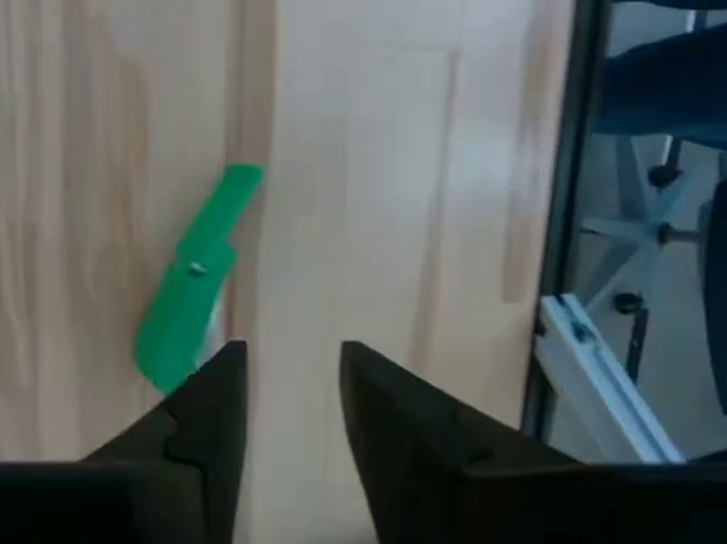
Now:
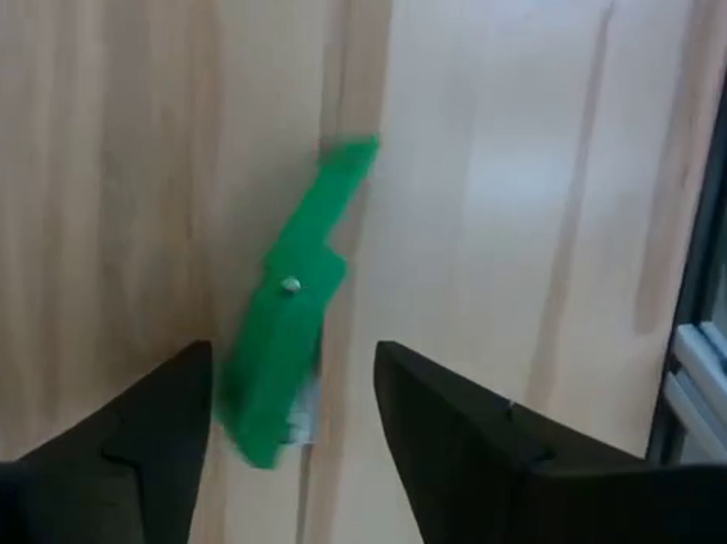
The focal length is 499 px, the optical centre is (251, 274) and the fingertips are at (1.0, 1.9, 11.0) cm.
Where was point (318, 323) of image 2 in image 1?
[217, 297]
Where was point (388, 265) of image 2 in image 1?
[284, 252]
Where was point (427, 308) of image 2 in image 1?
[318, 285]
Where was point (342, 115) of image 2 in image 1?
[240, 147]
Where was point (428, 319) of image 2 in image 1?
[320, 293]
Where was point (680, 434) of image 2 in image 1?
[548, 387]
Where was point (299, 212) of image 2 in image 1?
[203, 215]
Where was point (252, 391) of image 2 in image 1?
[165, 343]
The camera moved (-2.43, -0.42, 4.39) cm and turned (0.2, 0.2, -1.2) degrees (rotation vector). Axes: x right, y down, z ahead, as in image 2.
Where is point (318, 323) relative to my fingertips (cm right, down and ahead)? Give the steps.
Same point in image 1: (217, 297)
Lens distortion: small
With the camera's turn undone = (217, 297) rotated by (-0.2, -0.2, 1.2) degrees = (215, 298)
Shift in x = 215 - 318 = -103 px
Pixels from centre = 215 - 251 = -36 px
Depth = (focal length * move right - pixels from centre * move ahead) / shift = (499 * (-2.43) - (-36) * 4.39) / (-103) = (-1212.57 - (-158.04)) / (-103) = -1054.53 / (-103) = 10.2 cm
Right of the camera = (x - centre x) * depth / focal length = (318 - 251) * 10.2 / 499 = 1.4 cm
Down from the camera = (y - centre y) * depth / focal length = (323 - 274) * 10.2 / 499 = 1.0 cm
From the fingertips = (right, down, depth) - fingertips = (1.4, 1.0, 10.2) - (1.0, 1.9, 11.0) = (0.4, -0.9, -0.8) cm
Between the fingers? maybe
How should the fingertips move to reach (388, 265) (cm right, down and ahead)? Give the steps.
Same point in image 1: (284, 252)
Lens distortion: small
With the camera's turn undone = (284, 252) rotated by (-0.2, -0.2, 1.2) degrees = (283, 254)
Shift in x = 283 - 388 = -105 px
Pixels from centre = 283 - 251 = 32 px
Depth = (focal length * move right - pixels from centre * move ahead) / shift = (499 * (-2.43) - 32 * 4.39) / (-105) = (-1212.57 - 140.48) / (-105) = -1353.05 / (-105) = 12.9 cm
Right of the camera = (x - centre x) * depth / focal length = (388 - 251) * 12.9 / 499 = 3.5 cm
Down from the camera = (y - centre y) * depth / focal length = (265 - 274) * 12.9 / 499 = -0.2 cm
From the fingertips = (right, down, depth) - fingertips = (3.5, -0.2, 12.9) - (1.0, 1.9, 11.0) = (2.5, -2.1, 1.9) cm
Between the fingers? no
